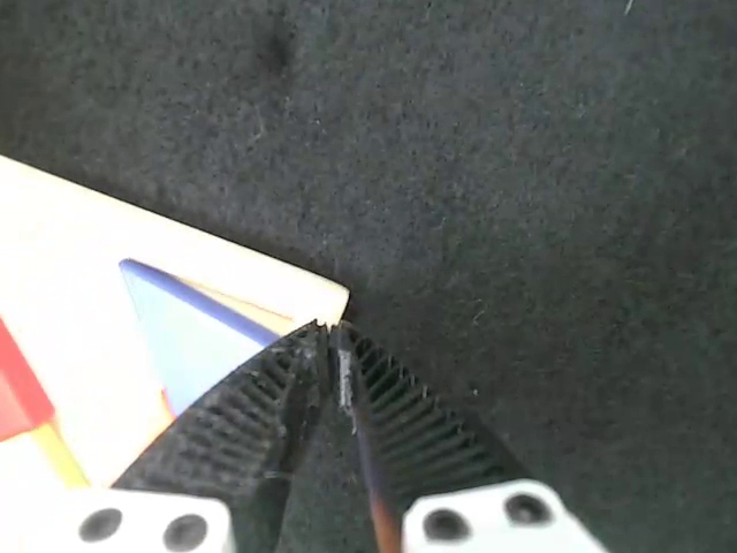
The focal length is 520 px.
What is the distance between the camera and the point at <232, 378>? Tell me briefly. 0.106 metres.
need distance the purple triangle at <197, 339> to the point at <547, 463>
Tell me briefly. Roughly 0.098 metres in a straight line.
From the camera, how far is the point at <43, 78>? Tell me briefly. Roughly 0.122 metres.
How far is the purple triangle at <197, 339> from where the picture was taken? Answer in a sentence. The camera is 0.127 metres from the purple triangle at <197, 339>.
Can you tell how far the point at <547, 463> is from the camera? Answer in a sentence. I'd say 0.142 metres.
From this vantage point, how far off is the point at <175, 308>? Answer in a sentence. It's about 0.126 metres away.
